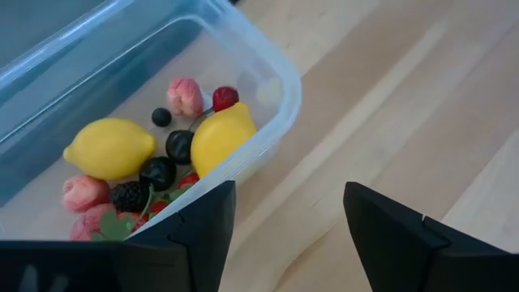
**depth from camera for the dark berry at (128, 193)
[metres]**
Around 0.18 m.

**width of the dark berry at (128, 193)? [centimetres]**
Around 3 cm.

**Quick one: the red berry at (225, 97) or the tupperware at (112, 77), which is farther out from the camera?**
The tupperware.

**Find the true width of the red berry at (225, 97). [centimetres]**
Around 2 cm.

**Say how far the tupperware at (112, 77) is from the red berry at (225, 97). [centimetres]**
Around 12 cm.

